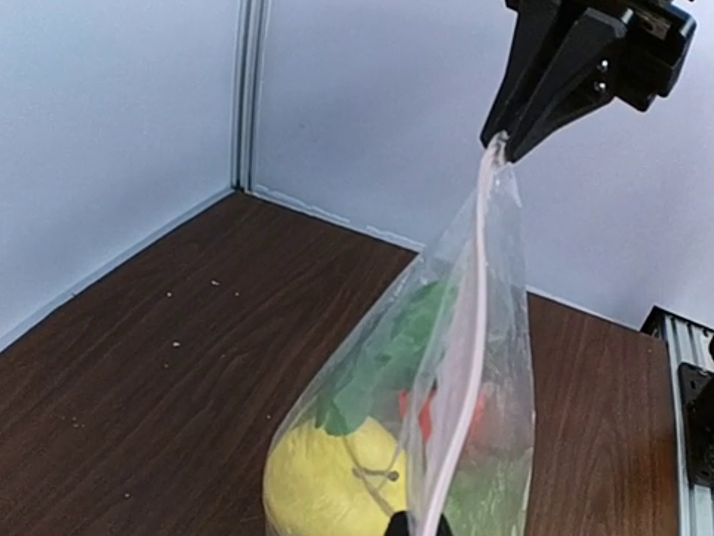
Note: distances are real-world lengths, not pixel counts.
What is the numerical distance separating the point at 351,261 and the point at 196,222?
23.8cm

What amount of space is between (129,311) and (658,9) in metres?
0.56

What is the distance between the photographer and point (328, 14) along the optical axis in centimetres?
66.2

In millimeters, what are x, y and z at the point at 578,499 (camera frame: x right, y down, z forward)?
(198, 213, 389)

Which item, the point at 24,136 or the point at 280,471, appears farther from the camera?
the point at 24,136

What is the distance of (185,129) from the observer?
685 mm

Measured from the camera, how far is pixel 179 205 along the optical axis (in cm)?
72.8

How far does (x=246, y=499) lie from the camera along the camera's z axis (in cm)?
36.8

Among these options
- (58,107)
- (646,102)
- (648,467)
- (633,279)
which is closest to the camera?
(646,102)

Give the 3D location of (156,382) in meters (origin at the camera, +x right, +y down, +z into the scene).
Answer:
(-0.198, 0.110, 0.455)

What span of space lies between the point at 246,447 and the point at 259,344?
133 mm

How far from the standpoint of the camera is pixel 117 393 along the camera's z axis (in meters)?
0.44

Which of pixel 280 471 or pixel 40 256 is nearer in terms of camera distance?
pixel 280 471

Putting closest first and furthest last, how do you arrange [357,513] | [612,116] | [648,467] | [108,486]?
[357,513] → [108,486] → [648,467] → [612,116]

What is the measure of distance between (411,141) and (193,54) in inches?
13.36

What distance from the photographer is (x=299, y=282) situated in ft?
2.04

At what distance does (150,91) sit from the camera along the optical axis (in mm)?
593

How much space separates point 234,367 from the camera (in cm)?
48.8

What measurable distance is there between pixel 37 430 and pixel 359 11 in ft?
2.11

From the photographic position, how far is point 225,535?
33.9 cm

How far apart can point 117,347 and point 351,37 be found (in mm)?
511

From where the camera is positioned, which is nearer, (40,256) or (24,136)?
(24,136)

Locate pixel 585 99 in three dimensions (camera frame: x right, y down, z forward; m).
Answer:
(0.114, -0.086, 0.223)
